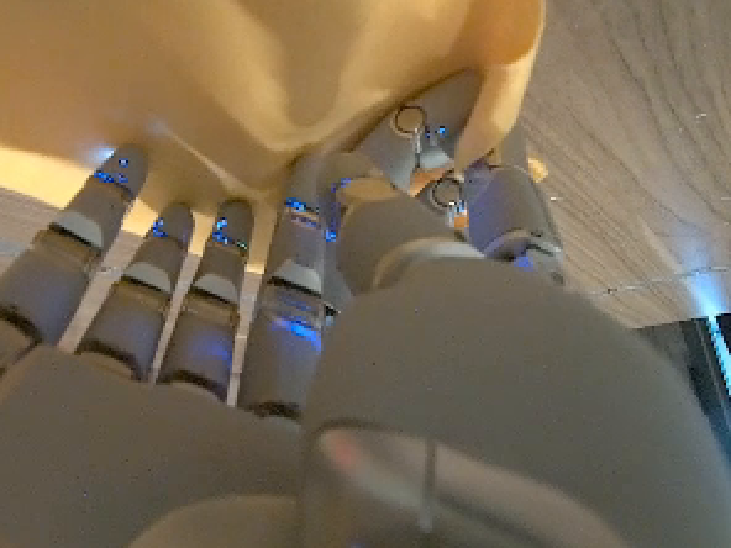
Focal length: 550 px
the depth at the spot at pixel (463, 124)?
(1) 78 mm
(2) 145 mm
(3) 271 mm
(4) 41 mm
(2)
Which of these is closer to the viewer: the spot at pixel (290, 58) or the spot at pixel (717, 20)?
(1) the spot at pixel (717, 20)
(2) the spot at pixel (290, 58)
(2)
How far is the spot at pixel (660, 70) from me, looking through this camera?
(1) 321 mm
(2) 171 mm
(2)
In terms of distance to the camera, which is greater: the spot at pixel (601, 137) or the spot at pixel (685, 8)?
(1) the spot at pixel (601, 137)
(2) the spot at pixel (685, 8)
(1)
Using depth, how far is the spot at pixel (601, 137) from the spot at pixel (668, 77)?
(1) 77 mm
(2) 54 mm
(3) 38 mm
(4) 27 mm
(4)
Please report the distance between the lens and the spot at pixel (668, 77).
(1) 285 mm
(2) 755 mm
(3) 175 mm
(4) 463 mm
(3)
